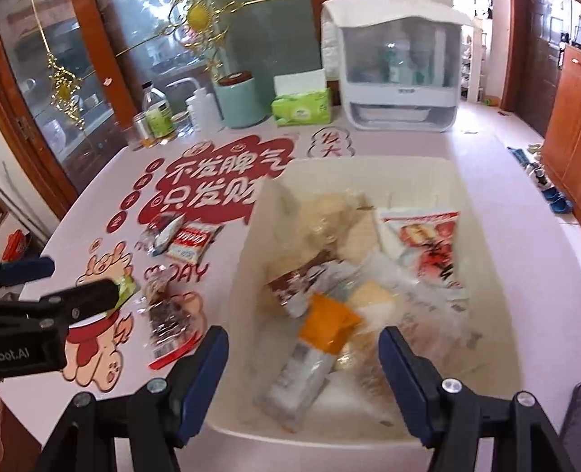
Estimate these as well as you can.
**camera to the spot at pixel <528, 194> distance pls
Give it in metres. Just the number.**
0.355

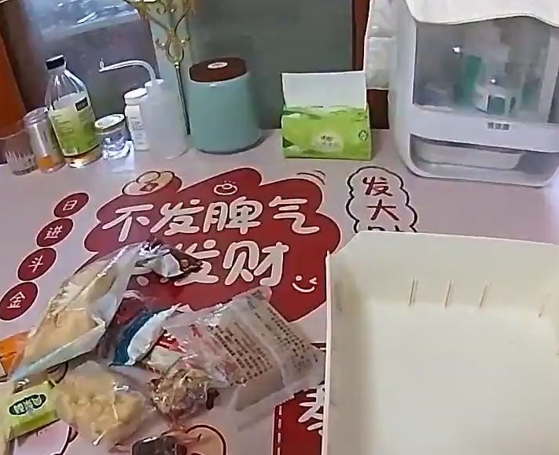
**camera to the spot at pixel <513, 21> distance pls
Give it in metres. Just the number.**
0.523

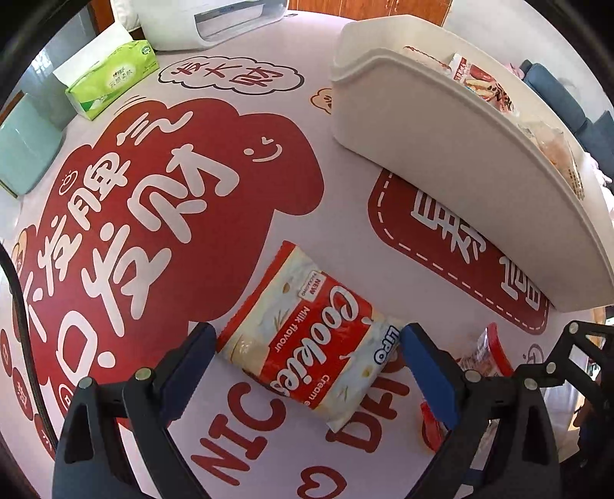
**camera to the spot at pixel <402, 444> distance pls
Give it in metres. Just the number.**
0.098

